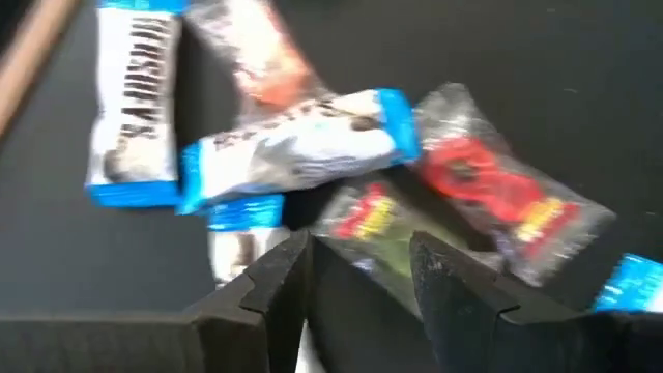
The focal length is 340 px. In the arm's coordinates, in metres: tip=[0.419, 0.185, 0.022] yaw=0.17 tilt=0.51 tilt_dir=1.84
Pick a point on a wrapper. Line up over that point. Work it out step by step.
Wrapper: pixel (342, 136)
Where the gripper would land: (363, 246)
Gap right in the image ≈ -0.007 m
Gap up in the image ≈ 0.040 m
Image right, in the arm's axes = (cos(yaw), sin(yaw)) = (cos(0.17), sin(0.17)) = (0.986, 0.169)
Image up, in the arm's axes = (-sin(yaw), cos(yaw)) = (-0.169, 0.986)
Move = gap right × image right + gap up × image up = -0.007 × (0.986, 0.169) + 0.040 × (-0.169, 0.986) = (-0.014, 0.038) m
Target = tip + move = (0.419, 0.185) + (-0.014, 0.038) = (0.405, 0.223) m
Distance to move = √((-0.014)² + 0.038²) = 0.040 m
Already lined up (within 0.02 m)? 0.040 ≥ 0.02, so no
